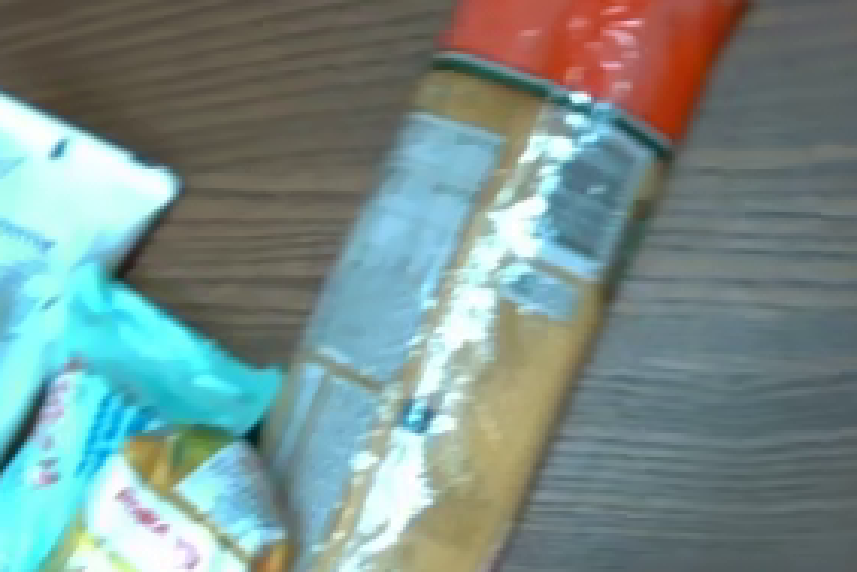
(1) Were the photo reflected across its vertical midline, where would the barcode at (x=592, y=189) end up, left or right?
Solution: Left.
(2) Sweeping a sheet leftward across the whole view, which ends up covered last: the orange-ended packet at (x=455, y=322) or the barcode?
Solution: The orange-ended packet.
